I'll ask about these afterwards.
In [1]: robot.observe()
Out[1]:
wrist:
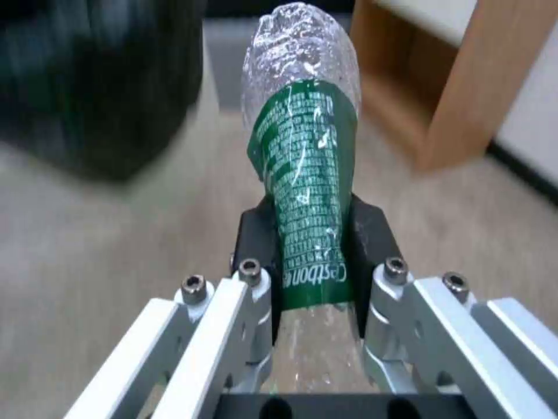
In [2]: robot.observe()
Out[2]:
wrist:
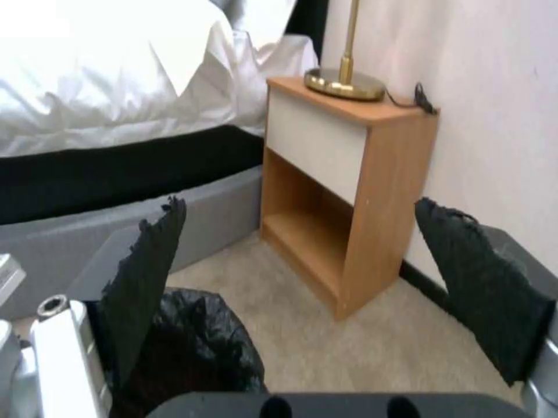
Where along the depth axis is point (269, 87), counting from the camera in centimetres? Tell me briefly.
86.8 cm.
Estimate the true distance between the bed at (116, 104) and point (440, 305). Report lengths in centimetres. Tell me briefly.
approx 98.8 cm
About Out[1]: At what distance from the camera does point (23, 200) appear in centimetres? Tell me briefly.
About 59.9 cm.
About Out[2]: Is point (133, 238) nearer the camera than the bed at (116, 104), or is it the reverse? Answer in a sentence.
That's point (133, 238).
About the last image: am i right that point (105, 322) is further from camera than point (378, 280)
No
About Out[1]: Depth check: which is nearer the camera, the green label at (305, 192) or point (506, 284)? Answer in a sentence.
The green label at (305, 192) is the nearer one.
